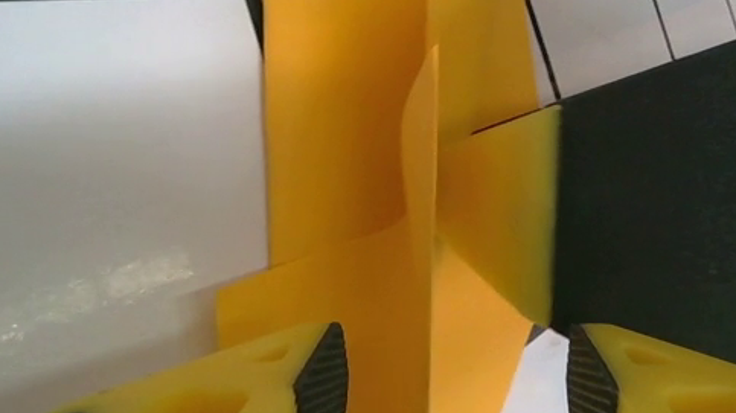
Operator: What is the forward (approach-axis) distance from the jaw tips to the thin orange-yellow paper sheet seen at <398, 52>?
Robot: Around 7.6 cm.
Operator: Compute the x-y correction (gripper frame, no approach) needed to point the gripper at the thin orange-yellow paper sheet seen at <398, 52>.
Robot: 1.4 cm left, 2.3 cm up.
